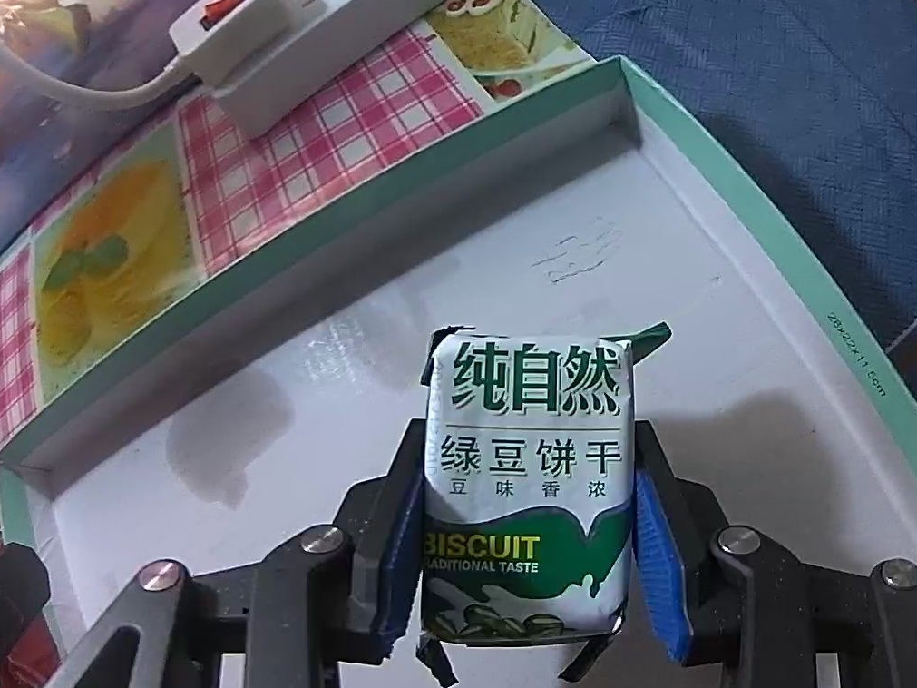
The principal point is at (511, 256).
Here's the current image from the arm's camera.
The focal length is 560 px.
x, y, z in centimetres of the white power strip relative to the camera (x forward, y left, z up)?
(19.5, 10.5, 9.7)
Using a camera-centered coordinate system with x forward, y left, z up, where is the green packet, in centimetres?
(10.1, -0.1, -2.4)
